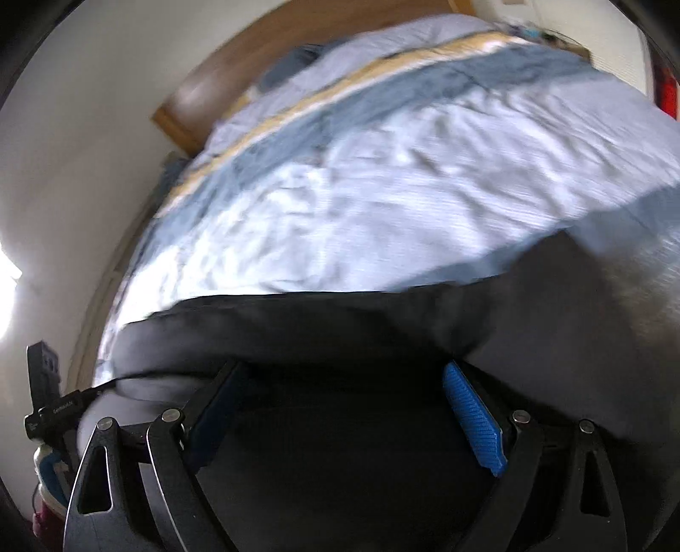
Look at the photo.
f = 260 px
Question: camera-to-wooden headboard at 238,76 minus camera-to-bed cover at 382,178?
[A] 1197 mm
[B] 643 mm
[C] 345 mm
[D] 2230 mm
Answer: B

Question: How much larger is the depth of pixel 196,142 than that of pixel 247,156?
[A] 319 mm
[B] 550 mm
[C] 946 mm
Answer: B

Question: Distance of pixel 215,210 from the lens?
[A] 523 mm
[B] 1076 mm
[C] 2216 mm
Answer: A

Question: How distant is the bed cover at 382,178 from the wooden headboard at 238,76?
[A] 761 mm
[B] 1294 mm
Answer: B

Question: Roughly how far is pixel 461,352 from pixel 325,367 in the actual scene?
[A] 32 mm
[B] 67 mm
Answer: B

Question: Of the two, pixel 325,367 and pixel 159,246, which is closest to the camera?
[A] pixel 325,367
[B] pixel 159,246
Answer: A

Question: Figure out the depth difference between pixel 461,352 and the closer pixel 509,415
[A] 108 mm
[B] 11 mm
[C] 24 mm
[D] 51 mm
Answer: D

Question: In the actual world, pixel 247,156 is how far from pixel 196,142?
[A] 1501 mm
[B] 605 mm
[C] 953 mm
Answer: C

